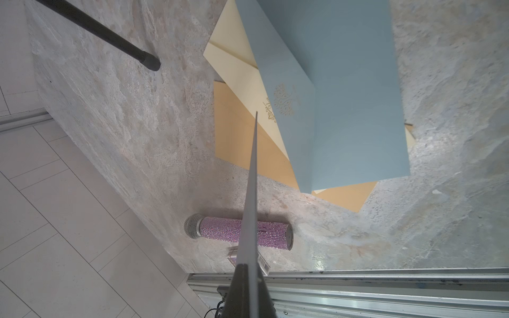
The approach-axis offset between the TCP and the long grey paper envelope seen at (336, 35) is 12.8 centimeters.
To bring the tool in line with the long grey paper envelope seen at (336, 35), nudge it right.
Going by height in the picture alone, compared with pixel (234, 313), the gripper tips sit higher.
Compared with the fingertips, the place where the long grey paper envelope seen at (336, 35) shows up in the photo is higher.
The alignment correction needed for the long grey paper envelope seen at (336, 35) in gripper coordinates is 7.9 centimeters to the right and 11.5 centimeters up.
